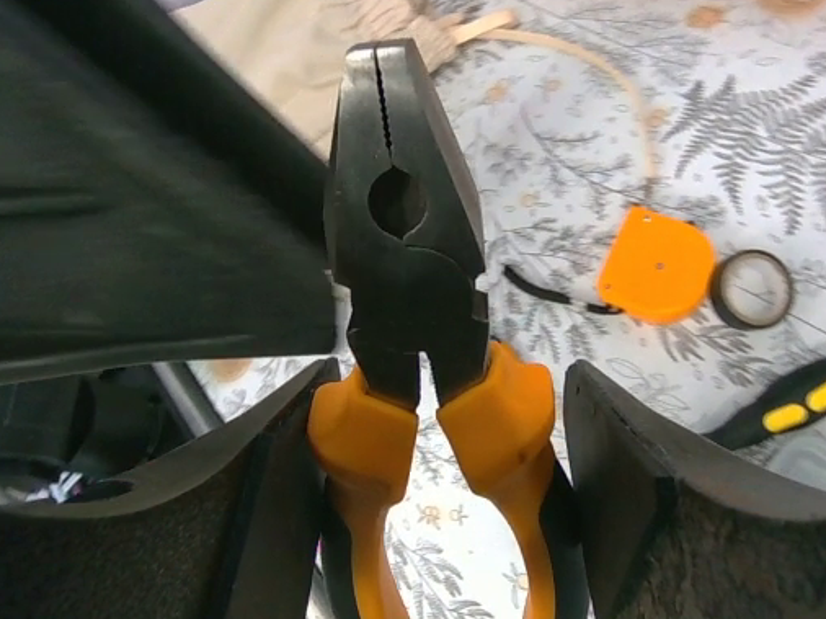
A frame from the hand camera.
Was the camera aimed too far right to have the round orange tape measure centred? no
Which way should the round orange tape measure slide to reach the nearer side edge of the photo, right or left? right
